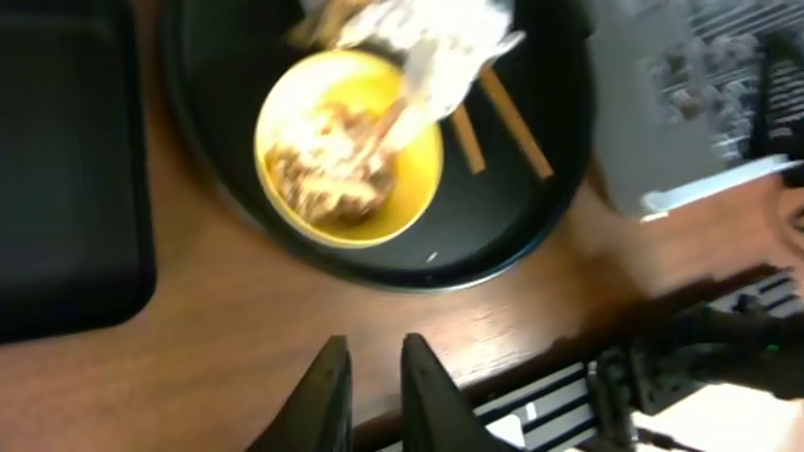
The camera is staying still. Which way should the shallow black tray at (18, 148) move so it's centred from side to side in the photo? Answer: right
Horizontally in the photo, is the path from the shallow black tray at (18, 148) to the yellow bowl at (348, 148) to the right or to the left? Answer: right
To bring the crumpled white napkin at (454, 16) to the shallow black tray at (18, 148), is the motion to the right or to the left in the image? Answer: left
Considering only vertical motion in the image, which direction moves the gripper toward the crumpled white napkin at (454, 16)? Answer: up
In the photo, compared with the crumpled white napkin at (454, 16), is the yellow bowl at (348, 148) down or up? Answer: down
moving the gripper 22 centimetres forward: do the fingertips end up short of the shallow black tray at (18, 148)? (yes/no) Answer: no
